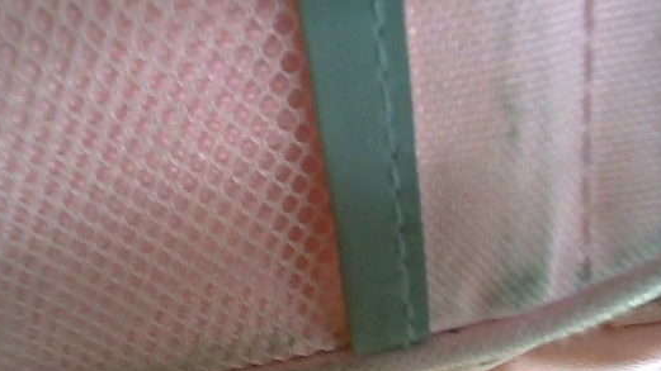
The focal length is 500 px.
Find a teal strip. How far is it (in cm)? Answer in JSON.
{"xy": [363, 142], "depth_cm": 7.4}
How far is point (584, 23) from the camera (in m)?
0.080
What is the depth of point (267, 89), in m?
0.070
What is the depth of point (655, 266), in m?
0.097
